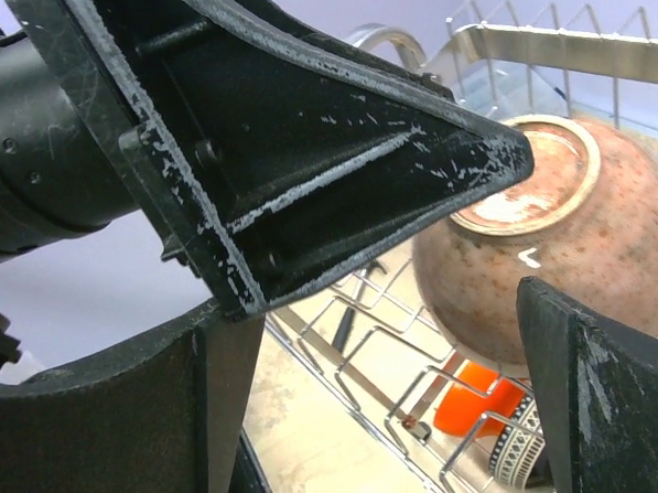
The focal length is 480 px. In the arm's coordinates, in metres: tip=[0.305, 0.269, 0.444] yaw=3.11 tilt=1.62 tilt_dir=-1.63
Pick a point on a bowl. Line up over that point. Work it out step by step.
Bowl: pixel (584, 227)
Spot straight below the gripper: (391, 285)
Gap right in the picture ~ 0.061 m
Gap up in the picture ~ 0.027 m
Picture right, in the arm's axes = (cos(yaw), sin(yaw)) = (cos(3.11), sin(3.11)) = (-1.000, 0.032)
Picture up, in the arm's axes = (-sin(yaw), cos(yaw)) = (-0.032, -1.000)
Move = gap right * picture right + gap up * picture up = 0.061 * (-1.000, 0.032) + 0.027 * (-0.032, -1.000) = (-0.062, -0.025) m
Goal = tip + move = (0.305, 0.269) + (-0.062, -0.025) = (0.243, 0.244) m
Length of the move = sqrt((-0.062)**2 + (-0.025)**2) = 0.067 m
Lined up already (within 0.02 m)? 0.067 >= 0.02, so no
